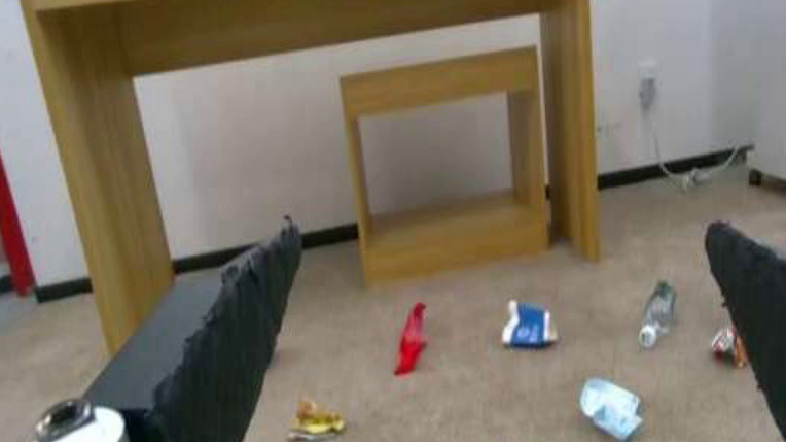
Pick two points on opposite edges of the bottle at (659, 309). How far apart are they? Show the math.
Physical size ~ 14.3 cm
Edges: (651, 347), (666, 282)
Size in the image = sqrt((666 - 651)**2 + (347 - 282)**2) = 67 px
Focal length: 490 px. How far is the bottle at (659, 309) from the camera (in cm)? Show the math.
Depth = focal length * physical size / size in the image = 490 * 14.3 / 67 = 104.6 cm
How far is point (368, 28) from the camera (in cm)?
154.3
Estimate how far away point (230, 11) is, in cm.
147.1
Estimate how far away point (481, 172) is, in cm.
195.9
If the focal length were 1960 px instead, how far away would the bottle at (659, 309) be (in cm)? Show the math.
Depth = focal length * physical size / size in the image = 1960 * 14.3 / 67 = 418.3 cm
